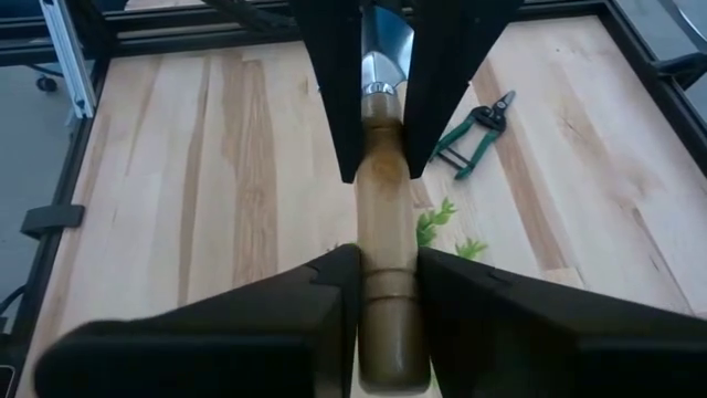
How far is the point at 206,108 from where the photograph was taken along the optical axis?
0.465 m

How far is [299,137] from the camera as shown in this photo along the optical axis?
44.2 cm

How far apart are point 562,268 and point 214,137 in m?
0.419

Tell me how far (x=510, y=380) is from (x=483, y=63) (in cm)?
51.9

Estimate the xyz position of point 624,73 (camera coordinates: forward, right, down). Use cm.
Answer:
(48.7, 36.9, -17.4)

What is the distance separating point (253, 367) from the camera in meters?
0.034

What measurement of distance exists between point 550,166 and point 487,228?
11.7 centimetres

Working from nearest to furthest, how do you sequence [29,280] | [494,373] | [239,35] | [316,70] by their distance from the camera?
1. [494,373]
2. [316,70]
3. [29,280]
4. [239,35]

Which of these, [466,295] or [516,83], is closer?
[466,295]

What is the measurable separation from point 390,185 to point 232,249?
0.310 m

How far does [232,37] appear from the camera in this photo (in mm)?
510

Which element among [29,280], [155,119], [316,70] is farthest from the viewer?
[155,119]

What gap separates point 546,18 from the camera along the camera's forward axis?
54.1 cm

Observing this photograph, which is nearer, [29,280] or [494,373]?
[494,373]

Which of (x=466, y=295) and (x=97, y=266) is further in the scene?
(x=97, y=266)

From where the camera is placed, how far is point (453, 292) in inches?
2.78

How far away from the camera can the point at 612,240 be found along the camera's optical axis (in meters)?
0.376

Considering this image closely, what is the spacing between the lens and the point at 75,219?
1.272ft

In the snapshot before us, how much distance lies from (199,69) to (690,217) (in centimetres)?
62.5

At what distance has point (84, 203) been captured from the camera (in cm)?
40.2

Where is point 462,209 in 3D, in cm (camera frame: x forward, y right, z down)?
(39.5, 11.8, 0.9)

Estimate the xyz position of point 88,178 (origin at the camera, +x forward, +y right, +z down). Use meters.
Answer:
(0.418, -0.311, -0.026)

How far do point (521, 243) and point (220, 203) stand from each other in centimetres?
32.8
